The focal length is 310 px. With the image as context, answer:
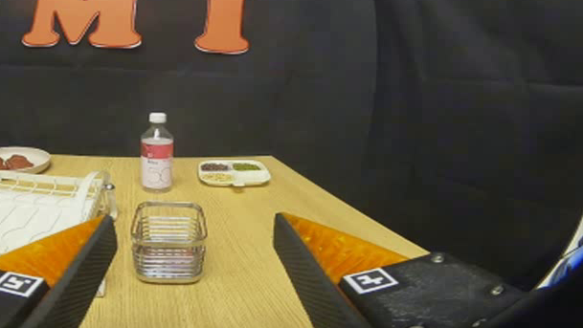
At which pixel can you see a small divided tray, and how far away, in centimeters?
(235, 172), 69.9 centimeters

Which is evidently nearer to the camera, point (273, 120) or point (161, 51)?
point (161, 51)

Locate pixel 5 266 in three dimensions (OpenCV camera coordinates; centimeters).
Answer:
(-8.7, 4.6, 6.7)

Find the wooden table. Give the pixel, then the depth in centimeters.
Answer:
(235, 320), 28.1 centimeters

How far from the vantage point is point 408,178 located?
0.975 metres

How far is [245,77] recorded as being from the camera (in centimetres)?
83.6

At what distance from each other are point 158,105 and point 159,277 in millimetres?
599

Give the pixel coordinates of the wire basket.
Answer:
(168, 242)

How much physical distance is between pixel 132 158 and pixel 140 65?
0.946ft

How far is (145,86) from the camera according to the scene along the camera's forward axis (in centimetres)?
72.9

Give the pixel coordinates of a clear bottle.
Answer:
[157, 152]

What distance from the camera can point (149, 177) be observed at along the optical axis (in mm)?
543

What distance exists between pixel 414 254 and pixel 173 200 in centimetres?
42.6

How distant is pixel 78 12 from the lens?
0.585 m

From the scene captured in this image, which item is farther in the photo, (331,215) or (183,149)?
(183,149)

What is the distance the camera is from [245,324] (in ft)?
0.909

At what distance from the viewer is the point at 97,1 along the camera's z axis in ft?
1.957

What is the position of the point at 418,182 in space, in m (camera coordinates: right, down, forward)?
(0.415, 0.080, 0.950)

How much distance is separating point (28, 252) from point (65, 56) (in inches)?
31.61

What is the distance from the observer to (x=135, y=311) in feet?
0.843

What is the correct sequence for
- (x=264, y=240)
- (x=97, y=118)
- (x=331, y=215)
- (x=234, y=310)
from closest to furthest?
(x=234, y=310) → (x=264, y=240) → (x=331, y=215) → (x=97, y=118)
